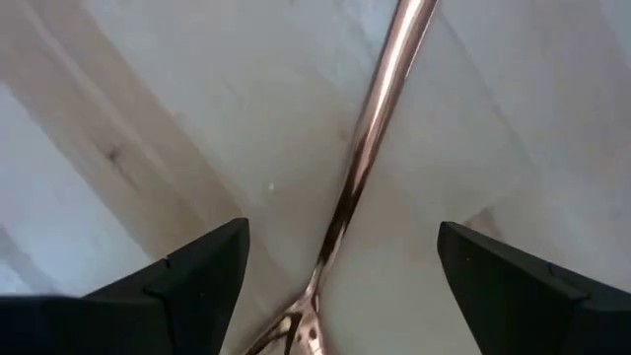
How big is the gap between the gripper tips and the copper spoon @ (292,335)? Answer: 49 mm in a straight line.
